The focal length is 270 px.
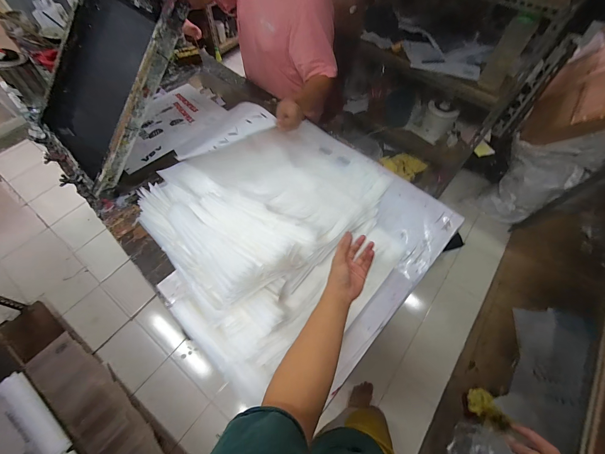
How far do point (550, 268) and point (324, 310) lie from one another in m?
1.695

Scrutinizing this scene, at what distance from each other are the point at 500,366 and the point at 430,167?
106.4cm

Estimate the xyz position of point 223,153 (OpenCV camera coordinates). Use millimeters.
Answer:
(-259, -243, 889)

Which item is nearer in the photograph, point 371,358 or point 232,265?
point 232,265

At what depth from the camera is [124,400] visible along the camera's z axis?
1.140 m

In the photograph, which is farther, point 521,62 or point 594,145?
point 594,145

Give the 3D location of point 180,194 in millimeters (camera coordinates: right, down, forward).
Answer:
(-340, -90, 752)

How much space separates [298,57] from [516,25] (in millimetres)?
766

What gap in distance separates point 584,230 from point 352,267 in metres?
1.563

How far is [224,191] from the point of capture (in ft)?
2.422

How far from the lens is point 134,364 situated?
1306 millimetres

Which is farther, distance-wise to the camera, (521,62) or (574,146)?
(574,146)

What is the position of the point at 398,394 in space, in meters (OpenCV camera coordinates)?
(0.419, 0.729, 1.172)

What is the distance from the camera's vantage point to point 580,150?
3.837 ft

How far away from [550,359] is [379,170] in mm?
1157

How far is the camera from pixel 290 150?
2.894ft

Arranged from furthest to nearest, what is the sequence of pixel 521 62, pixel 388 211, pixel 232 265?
pixel 521 62 > pixel 388 211 > pixel 232 265

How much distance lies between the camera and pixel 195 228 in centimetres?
60.7

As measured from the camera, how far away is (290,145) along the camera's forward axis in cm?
90.2

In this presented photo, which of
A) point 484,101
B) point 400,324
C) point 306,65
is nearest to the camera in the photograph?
point 306,65

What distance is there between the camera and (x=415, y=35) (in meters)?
1.319

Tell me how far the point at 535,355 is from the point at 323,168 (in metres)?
1.269

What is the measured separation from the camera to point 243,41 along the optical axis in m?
0.994
